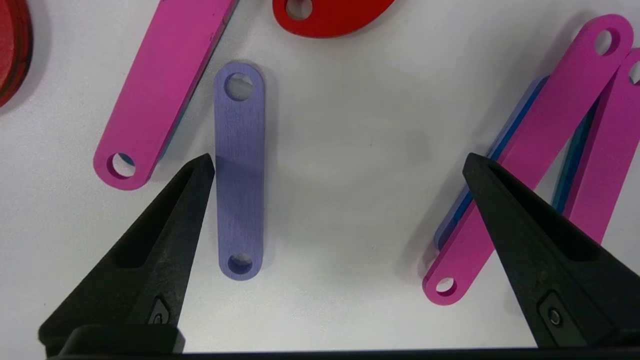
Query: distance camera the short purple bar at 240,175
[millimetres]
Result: about 126mm
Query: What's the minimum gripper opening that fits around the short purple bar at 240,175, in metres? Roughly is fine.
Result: about 0.02m
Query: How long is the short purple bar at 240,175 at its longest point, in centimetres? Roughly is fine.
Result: about 9cm
